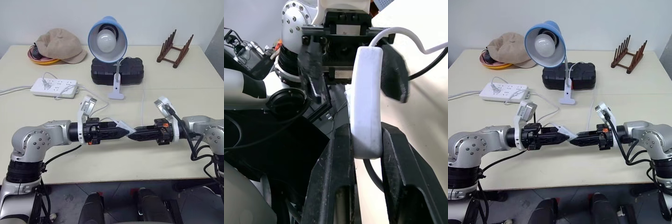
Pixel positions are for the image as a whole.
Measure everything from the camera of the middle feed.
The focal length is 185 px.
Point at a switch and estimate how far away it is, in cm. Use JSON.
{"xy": [366, 107], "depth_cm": 8.5}
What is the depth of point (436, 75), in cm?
26.5
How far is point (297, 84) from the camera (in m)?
0.311
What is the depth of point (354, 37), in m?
0.162
